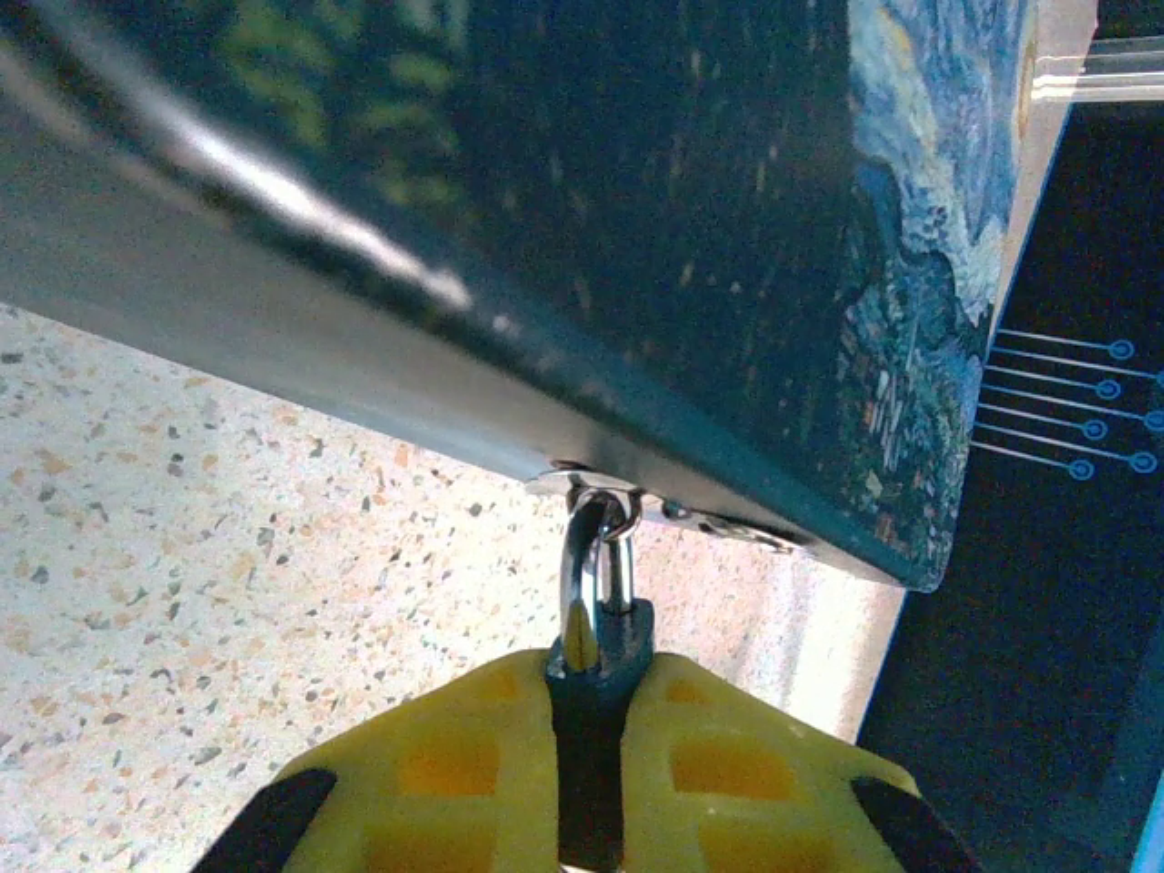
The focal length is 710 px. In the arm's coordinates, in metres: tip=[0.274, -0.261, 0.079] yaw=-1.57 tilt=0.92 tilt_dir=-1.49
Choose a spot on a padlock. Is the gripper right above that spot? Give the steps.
Padlock: at (606, 615)
Where the gripper would land: (305, 532)
Error right in the image ≈ -0.001 m
Error up in the image ≈ 0.015 m (measured in the arm's xy plane; from this camera angle, the point appears below the landing spot)
Image right, in the arm's axes = (cos(yaw), sin(yaw)) = (cos(-1.57), sin(-1.57)) = (0.001, -1.000)
Image up, in the arm's axes = (-sin(yaw), cos(yaw)) = (1.000, 0.001)
Move = error right × image right + error up × image up = -0.001 × (0.001, -1.000) + 0.015 × (1.000, 0.001) = (0.015, 0.001) m
New position = tip + move = (0.274, -0.261) + (0.015, 0.001) = (0.289, -0.260) m
Length of the move = √(0.015² + 0.001²) = 0.015 m
Lined up (within 0.02 m)? 0.015 < 0.02, so yes
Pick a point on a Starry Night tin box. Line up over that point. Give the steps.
Starry Night tin box: at (728, 219)
Where the gripper would land: (305, 532)
Error right in the image ≈ -0.008 m (measured in the arm's xy plane; from this camera angle, the point appears right of the landing spot)
Error up in the image ≈ 0.063 m
Image right, in the arm's axes = (cos(yaw), sin(yaw)) = (cos(-1.57), sin(-1.57)) = (0.001, -1.000)
Image up, in the arm's axes = (-sin(yaw), cos(yaw)) = (1.000, 0.001)
Move = error right × image right + error up × image up = -0.008 × (0.001, -1.000) + 0.063 × (1.000, 0.001) = (0.063, 0.008) m
New position = tip + move = (0.274, -0.261) + (0.063, 0.008) = (0.337, -0.253) m
Length of the move = √(0.063² + 0.008²) = 0.064 m
Lined up to begin with (within 0.02 m)? 0.064 ≥ 0.02, so no
